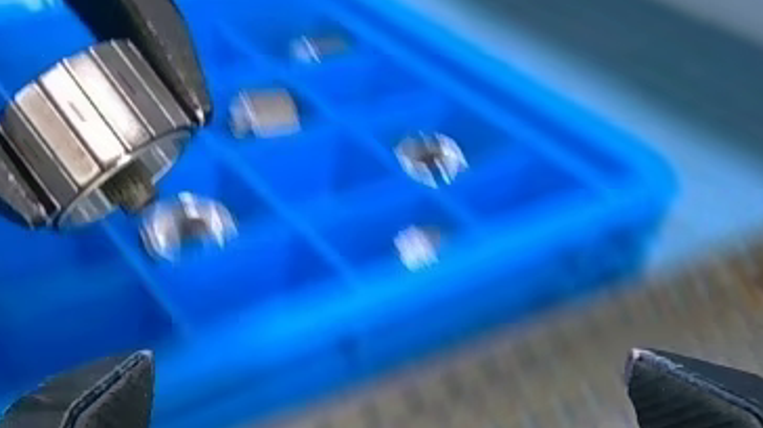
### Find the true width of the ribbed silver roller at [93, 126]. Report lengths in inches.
1.1 in

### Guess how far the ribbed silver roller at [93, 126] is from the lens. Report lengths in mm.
144 mm

